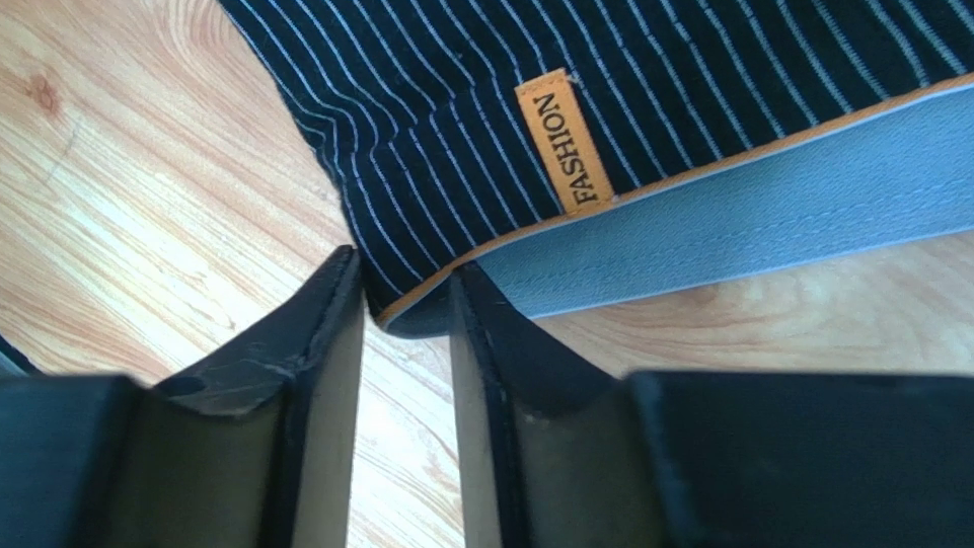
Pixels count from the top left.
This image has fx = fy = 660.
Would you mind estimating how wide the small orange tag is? That'd be about 0.4 inches.
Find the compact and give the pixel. I don't see the compact anywhere in the frame.
